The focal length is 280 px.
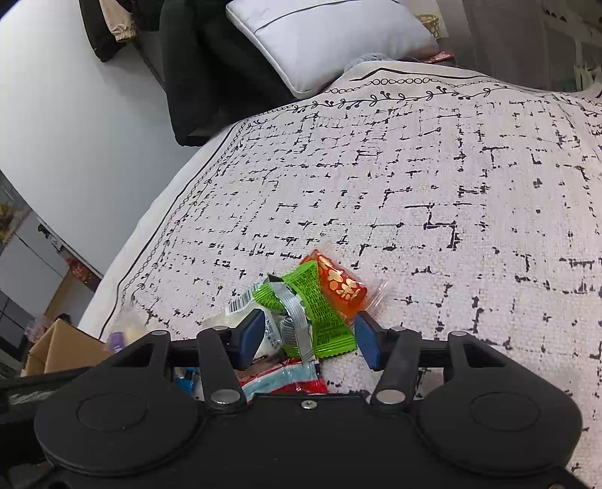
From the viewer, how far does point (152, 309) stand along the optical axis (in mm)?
271

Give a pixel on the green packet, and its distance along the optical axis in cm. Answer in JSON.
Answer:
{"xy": [316, 305], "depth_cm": 14.9}

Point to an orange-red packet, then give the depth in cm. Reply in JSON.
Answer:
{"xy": [341, 282], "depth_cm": 15.8}

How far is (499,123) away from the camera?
0.197 metres

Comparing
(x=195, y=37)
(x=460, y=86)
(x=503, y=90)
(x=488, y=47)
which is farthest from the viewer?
(x=488, y=47)

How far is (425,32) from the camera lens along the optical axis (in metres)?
0.427

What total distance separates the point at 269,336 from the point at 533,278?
0.158 metres

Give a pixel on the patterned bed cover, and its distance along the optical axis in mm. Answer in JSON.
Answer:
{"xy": [414, 188], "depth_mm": 206}

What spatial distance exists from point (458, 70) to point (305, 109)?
0.226 meters

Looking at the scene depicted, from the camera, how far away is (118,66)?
916 millimetres

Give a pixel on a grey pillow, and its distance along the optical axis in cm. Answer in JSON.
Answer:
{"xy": [320, 38], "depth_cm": 37.2}

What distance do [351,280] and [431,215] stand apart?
0.077m

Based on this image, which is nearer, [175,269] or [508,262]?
[508,262]

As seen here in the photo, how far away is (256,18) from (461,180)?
1.475ft

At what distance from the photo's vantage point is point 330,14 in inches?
14.69

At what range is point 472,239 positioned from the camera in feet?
0.507

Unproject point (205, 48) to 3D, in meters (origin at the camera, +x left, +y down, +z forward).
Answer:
(0.184, -0.358, 0.385)

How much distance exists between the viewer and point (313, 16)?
1.212 ft

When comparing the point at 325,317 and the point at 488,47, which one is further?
the point at 488,47

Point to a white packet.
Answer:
(241, 312)

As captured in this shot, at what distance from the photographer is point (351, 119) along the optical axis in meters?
0.317

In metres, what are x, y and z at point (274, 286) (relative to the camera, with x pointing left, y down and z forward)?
(0.020, 0.022, 0.157)
